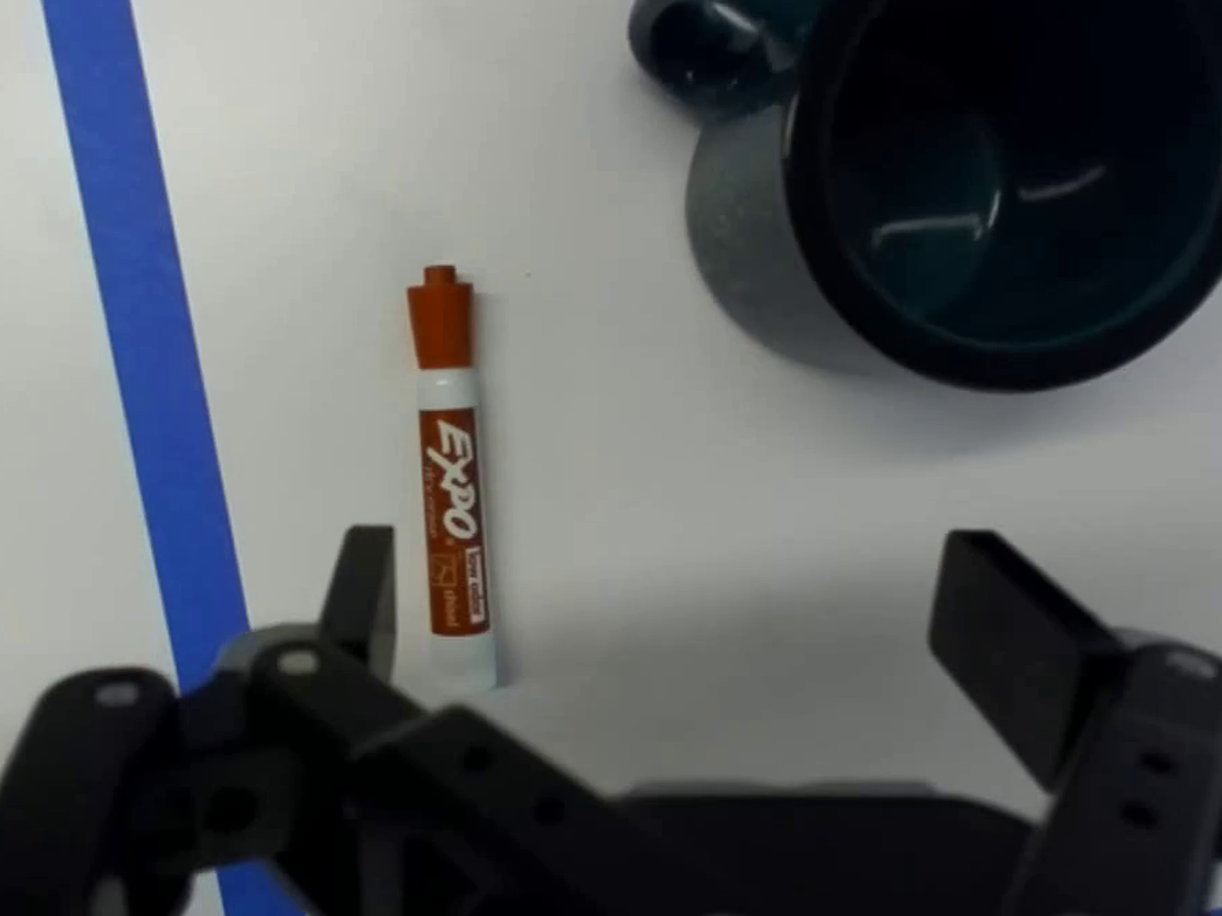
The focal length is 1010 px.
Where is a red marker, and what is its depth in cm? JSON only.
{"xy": [449, 440], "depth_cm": 27.6}
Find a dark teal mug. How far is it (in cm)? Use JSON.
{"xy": [979, 166], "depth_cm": 27.9}
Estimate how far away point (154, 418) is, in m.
0.285
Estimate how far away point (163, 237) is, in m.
0.280
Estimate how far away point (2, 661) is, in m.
0.290
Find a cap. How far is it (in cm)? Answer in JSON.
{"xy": [443, 292], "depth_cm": 27.3}
